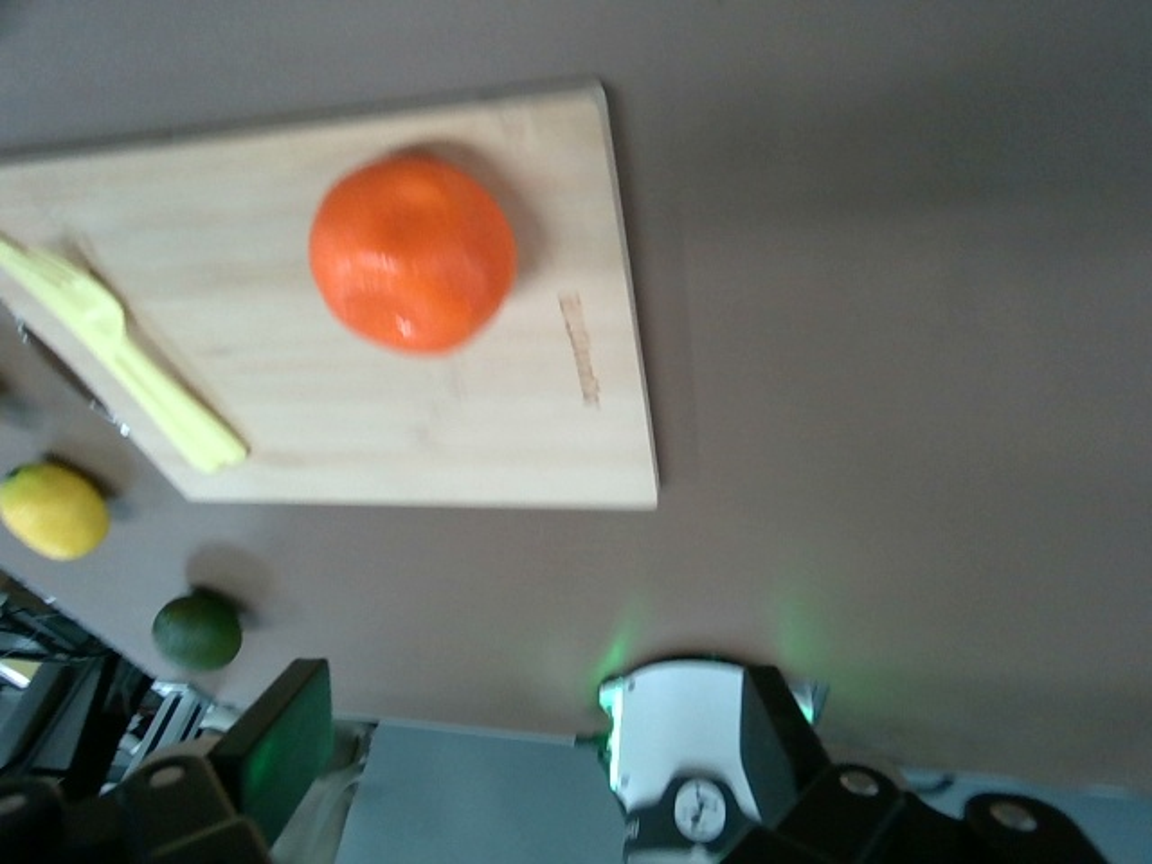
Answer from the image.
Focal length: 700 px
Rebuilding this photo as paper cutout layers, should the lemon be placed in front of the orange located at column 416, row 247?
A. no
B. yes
A
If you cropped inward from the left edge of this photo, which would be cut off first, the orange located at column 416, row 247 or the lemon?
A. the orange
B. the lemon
B
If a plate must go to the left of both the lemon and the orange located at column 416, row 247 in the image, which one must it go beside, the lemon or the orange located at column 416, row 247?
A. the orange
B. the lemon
B
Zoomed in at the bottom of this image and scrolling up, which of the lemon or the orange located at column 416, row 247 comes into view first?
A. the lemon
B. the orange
A
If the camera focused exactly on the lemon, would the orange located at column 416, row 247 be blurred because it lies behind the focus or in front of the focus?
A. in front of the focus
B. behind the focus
A
